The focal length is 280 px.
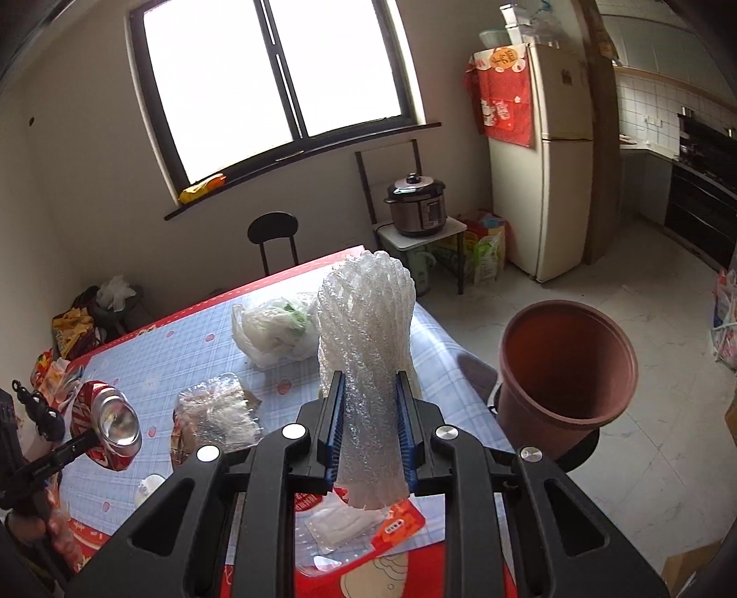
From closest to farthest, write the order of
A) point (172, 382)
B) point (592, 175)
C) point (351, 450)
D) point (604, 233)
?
point (351, 450) → point (172, 382) → point (592, 175) → point (604, 233)

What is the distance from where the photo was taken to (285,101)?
46.09 inches

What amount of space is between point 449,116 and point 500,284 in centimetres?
107.6

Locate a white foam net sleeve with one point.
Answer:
(366,341)

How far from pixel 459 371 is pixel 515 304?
1329 millimetres

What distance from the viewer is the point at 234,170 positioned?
1.264 m

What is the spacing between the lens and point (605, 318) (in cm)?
38.3

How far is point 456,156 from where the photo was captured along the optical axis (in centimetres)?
151.2

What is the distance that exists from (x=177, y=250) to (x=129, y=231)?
32.7 centimetres

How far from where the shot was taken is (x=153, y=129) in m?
0.934

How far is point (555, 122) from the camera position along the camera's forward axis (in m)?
0.908

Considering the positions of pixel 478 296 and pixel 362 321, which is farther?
pixel 478 296

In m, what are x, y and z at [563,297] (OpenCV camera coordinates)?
(1.150, -0.051, 1.368)

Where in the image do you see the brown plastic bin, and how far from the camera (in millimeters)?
(569, 364), 474 millimeters

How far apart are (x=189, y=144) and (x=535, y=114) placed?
1750 millimetres

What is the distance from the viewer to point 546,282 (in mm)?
1497

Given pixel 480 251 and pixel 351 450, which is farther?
pixel 480 251

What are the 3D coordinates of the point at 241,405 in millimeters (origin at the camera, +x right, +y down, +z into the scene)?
(-157, 125, 318)

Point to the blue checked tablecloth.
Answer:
(194, 350)

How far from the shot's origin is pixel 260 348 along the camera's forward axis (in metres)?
0.427
